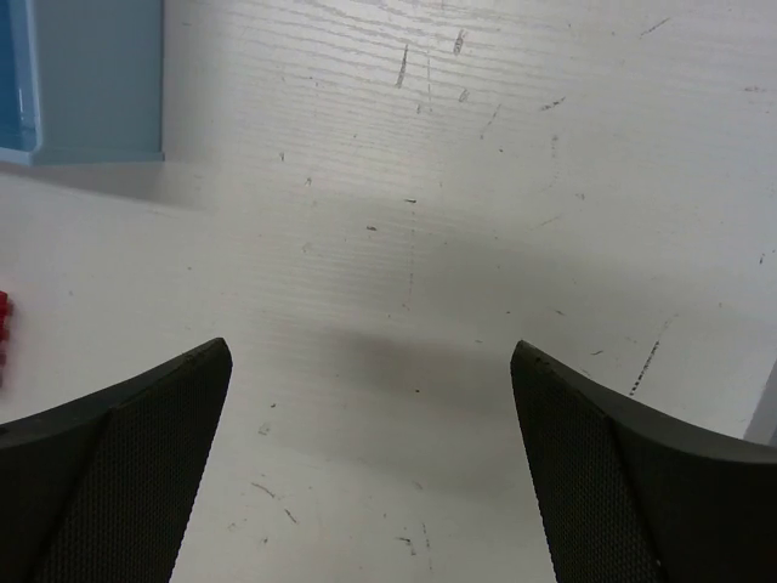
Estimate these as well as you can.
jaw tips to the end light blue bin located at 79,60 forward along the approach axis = 86 mm.
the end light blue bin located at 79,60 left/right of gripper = Left.
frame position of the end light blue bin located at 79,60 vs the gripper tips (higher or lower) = Higher.
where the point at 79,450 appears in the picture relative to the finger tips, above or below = Below.
